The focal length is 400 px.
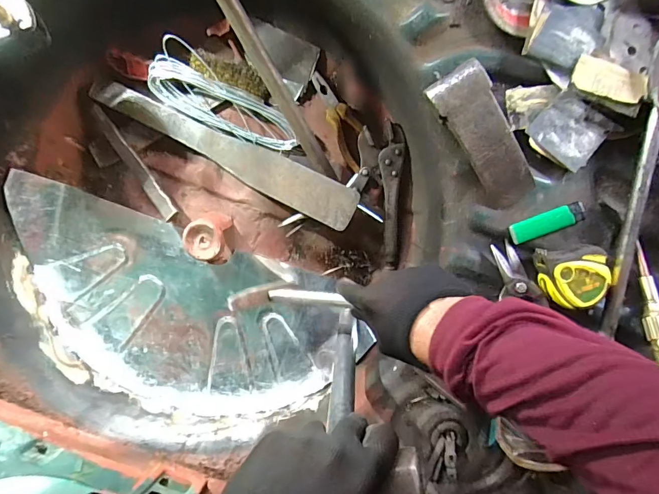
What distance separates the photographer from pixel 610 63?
399 mm

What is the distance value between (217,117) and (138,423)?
0.444 m

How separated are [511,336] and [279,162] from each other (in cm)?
39.1

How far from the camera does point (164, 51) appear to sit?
558 millimetres

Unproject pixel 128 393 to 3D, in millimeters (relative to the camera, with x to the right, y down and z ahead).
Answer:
(-297, 218, 616)

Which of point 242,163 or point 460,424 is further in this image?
point 242,163

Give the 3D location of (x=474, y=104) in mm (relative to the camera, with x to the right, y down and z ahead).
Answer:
(148, -145, 403)

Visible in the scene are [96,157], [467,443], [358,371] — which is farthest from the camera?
[96,157]

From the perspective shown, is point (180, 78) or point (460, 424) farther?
point (180, 78)

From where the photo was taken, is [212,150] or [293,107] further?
[212,150]

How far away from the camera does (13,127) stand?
0.579 metres

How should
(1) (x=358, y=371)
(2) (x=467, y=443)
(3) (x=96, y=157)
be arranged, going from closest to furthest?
(2) (x=467, y=443) → (1) (x=358, y=371) → (3) (x=96, y=157)

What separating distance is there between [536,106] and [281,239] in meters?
0.373

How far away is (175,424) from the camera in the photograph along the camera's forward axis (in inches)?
23.08

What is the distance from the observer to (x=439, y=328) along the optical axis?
13.22 inches

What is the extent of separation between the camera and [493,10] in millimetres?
420

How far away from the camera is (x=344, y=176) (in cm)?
59.3

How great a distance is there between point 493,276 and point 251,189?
13.63 inches

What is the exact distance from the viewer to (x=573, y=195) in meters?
0.446

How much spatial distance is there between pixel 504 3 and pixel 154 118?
0.476 meters

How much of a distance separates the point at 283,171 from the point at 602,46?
0.398 m

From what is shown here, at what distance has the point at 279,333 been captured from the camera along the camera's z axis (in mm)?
624

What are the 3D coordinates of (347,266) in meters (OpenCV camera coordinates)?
(0.028, 0.029, 0.611)
